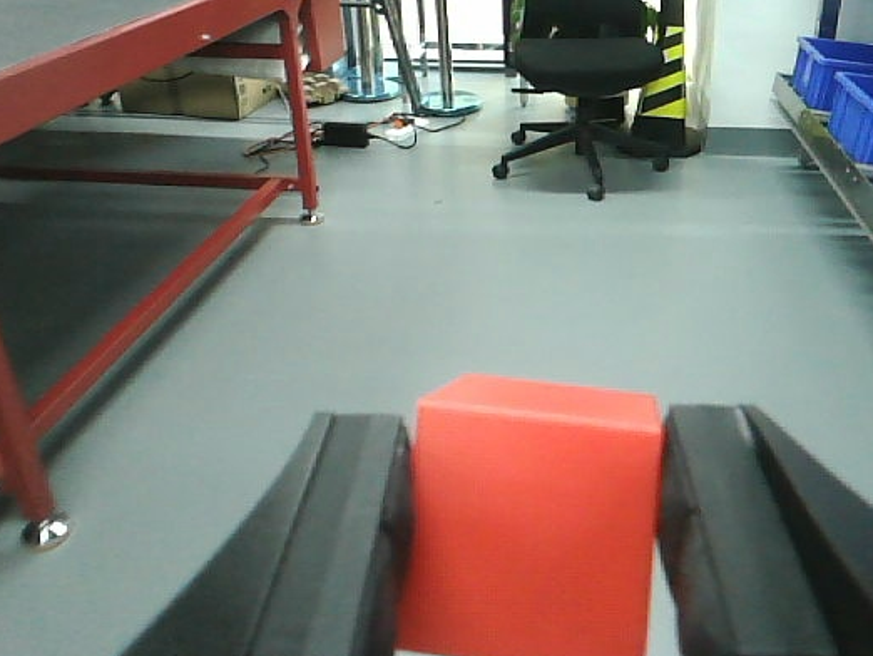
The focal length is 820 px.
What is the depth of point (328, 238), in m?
2.533
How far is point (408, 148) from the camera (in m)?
3.263
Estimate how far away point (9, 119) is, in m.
1.297
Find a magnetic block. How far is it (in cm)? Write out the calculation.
Pixel: (534, 474)
Edges: (417, 513), (655, 534)
Span in pixels = sqrt((655 - 417)^2 + (534 - 513)^2) = 239 px
Physical span: about 3.0 cm
Distance from the camera = focal length * physical span / span in pixels = 820 * 3.0 / 239 = 10.3 cm
